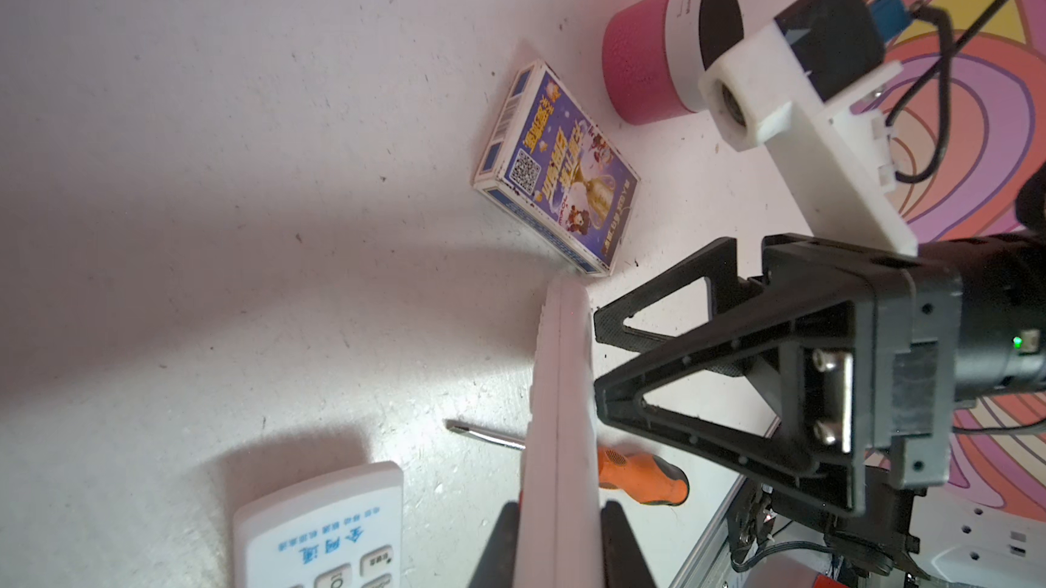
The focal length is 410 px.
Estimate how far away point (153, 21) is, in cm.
10.9
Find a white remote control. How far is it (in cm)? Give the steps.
Position in the image: (317, 537)
Opposite edges: (235, 564), (398, 564)
Size in the image = 398 − 235 = 163 px
Physical size ≈ 5.0 cm
Distance = focal length × physical size ÷ size in the image = 410 × 5.0 ÷ 163 = 12.6 cm
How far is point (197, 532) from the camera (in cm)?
12.6
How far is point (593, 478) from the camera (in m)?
0.091
